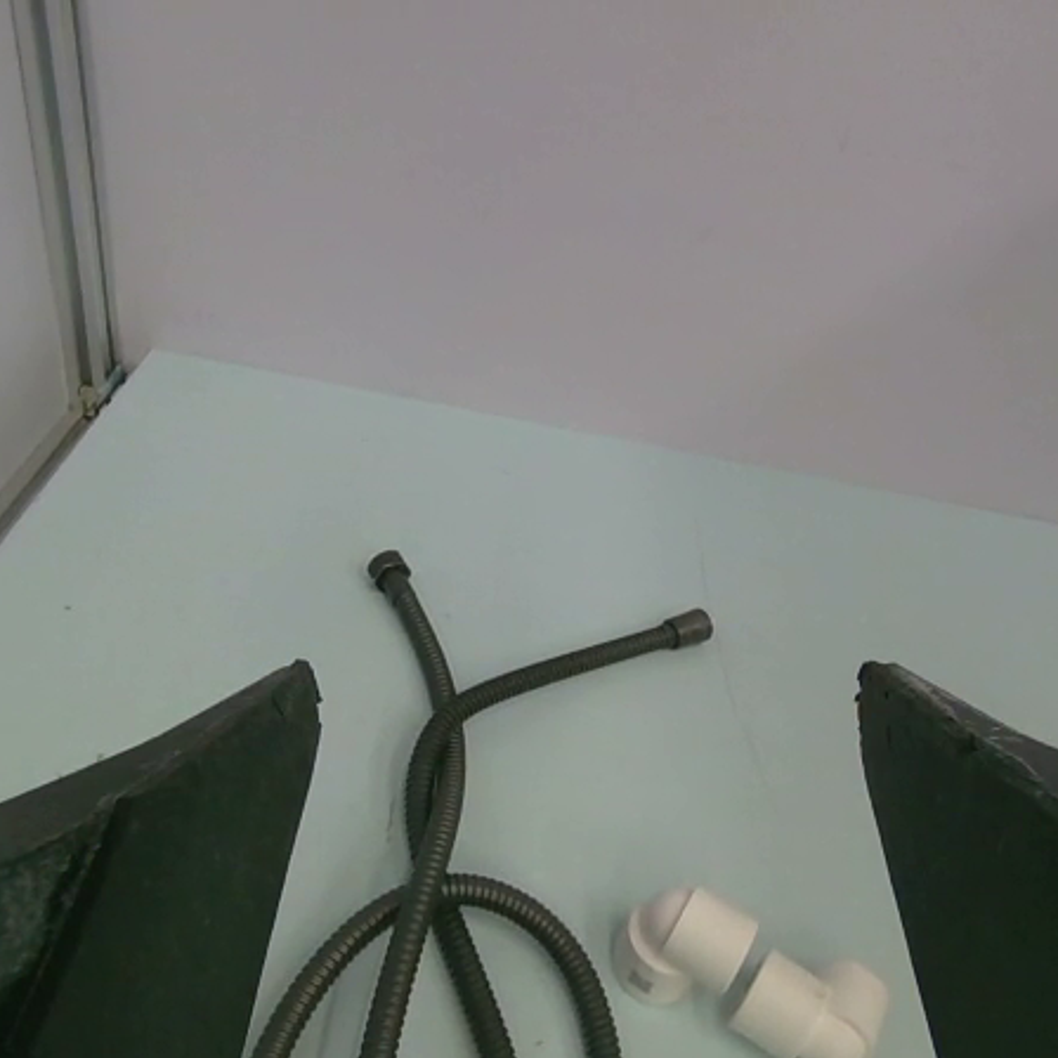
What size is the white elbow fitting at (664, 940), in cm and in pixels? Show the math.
Physical size ≈ 5.1 cm
Edge pixels: (626, 921), (735, 976)
Size in pixels = √((735 − 626)² + (976 − 921)²) = 122 px
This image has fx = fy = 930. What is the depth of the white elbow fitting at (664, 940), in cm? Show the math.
Distance from the camera = focal length × physical size ÷ size in pixels = 930 × 5.1 ÷ 122 = 38.9 cm
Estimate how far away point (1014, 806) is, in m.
0.10
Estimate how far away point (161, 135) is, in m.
0.59
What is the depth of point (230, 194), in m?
0.62
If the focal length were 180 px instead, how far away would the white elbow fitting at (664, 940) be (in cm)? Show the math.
Distance from the camera = focal length × physical size ÷ size in pixels = 180 × 5.1 ÷ 122 = 7.5 cm
